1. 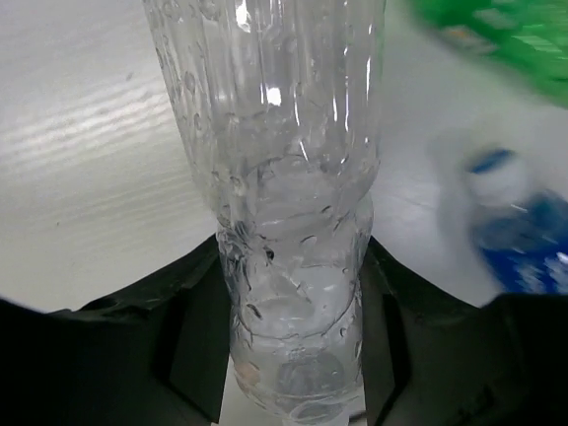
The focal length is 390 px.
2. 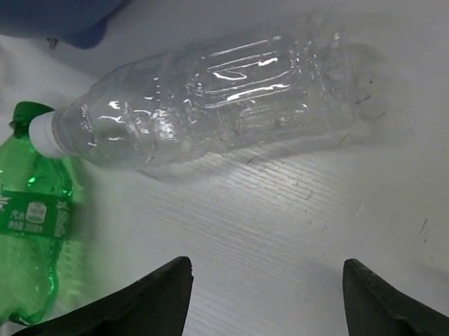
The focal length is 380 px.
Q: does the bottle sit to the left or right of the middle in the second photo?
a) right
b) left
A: b
